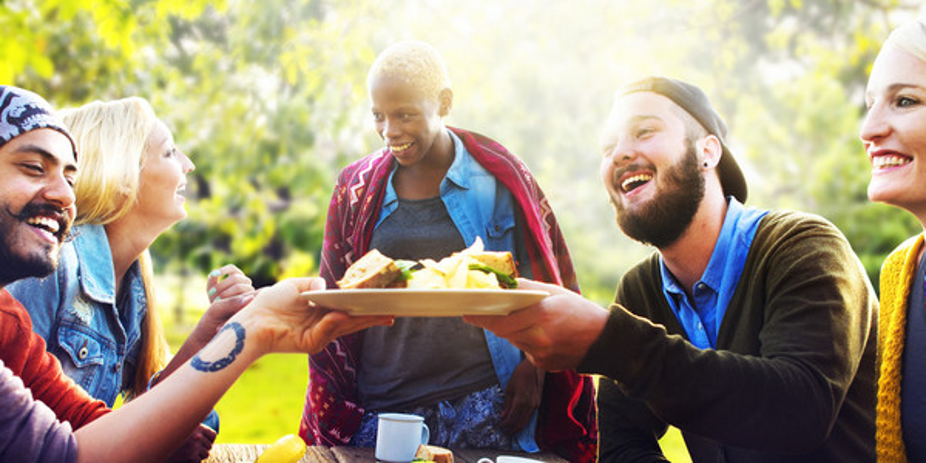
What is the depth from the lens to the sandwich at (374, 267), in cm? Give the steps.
Edges: (337, 281), (405, 279)
Actual size across the line of sight ≈ 18.1 cm
Apparent size = √((405 − 337)² + (281 − 279)²) = 68 px
Focal length ≈ 790 px
Depth = focal length × actual size ÷ apparent size = 790 × 18.1 ÷ 68 = 210.3 cm
